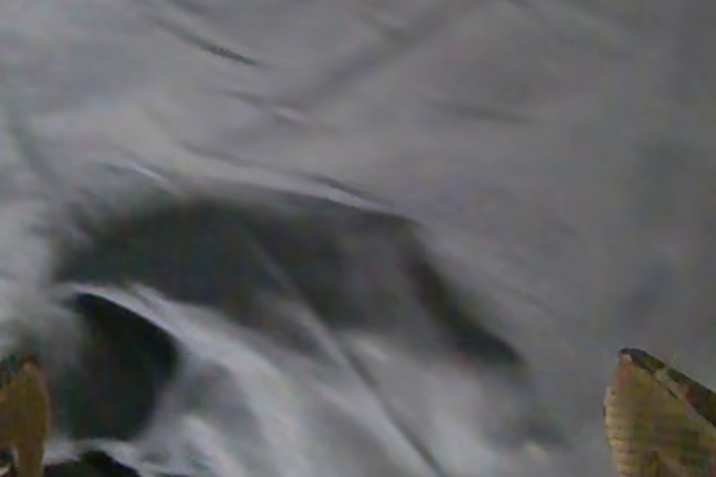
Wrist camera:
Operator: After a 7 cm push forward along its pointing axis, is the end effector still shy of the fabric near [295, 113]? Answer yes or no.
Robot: yes
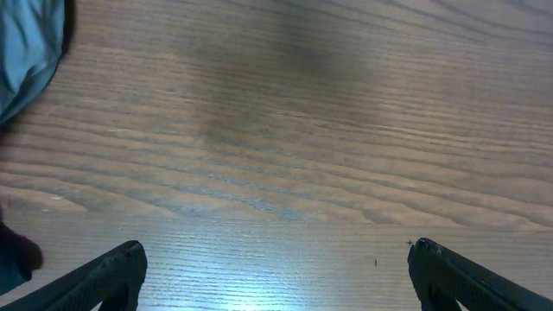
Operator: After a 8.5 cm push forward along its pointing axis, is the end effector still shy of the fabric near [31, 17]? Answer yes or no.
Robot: yes
